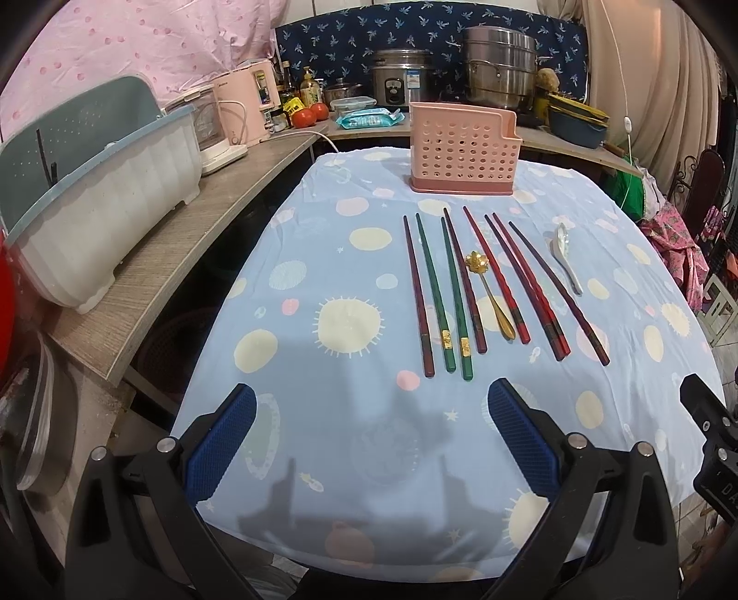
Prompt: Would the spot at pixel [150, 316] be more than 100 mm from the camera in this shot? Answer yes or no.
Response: Yes

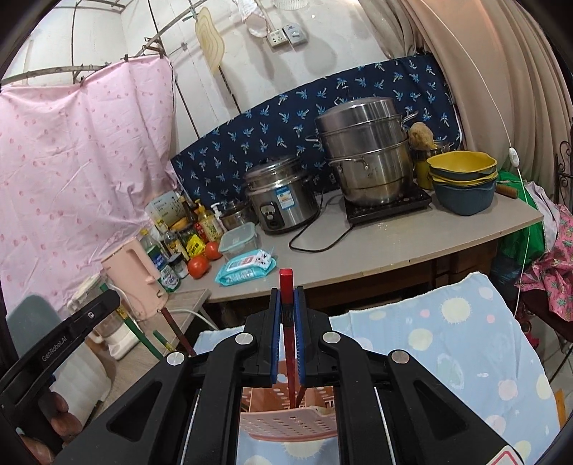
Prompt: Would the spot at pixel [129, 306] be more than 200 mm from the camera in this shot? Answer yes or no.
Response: Yes

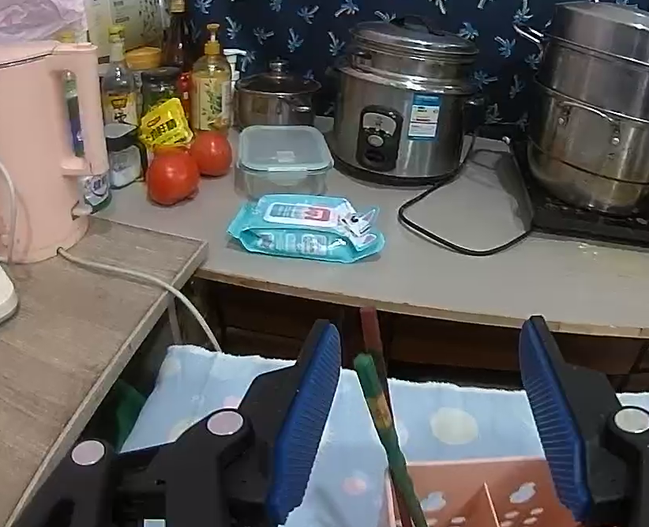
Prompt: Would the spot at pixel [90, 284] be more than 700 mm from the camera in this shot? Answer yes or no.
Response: No

